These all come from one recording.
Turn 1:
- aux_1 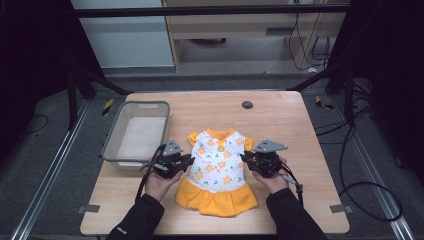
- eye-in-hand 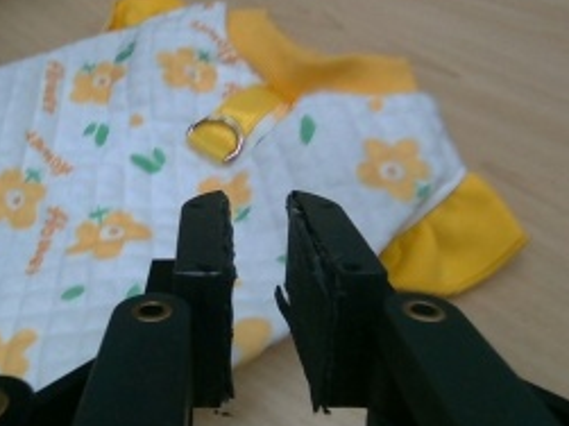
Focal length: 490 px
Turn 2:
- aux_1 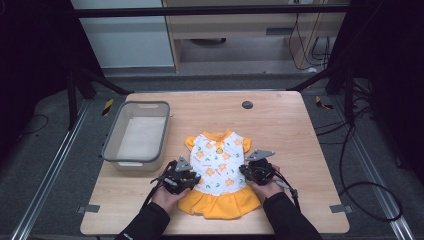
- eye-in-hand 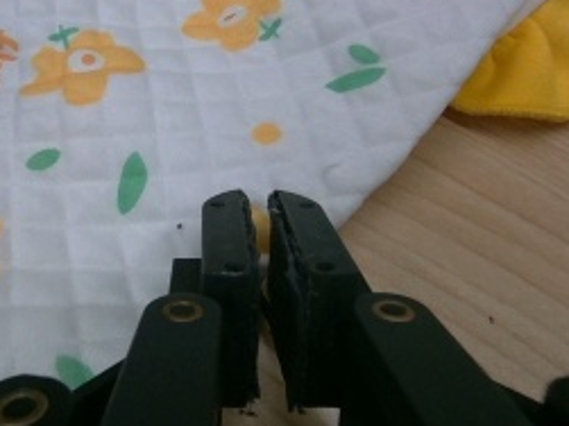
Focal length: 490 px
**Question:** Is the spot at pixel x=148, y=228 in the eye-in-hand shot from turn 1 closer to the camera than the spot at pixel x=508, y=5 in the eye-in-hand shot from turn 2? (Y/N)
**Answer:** N.

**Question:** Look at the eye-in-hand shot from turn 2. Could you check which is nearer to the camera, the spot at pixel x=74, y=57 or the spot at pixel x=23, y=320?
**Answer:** spot at pixel x=23, y=320

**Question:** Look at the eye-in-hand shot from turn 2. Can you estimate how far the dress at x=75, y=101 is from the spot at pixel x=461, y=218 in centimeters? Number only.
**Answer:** 9.7

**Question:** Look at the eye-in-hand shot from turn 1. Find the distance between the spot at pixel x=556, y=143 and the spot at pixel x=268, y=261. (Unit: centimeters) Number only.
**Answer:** 15.7

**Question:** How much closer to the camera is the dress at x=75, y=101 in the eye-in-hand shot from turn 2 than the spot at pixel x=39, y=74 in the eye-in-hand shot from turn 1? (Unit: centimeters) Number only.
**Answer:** 10.8

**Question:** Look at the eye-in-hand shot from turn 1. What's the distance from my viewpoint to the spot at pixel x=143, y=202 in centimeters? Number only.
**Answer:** 18.9

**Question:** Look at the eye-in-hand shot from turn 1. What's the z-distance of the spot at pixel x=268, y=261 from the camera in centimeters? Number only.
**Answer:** 17.6

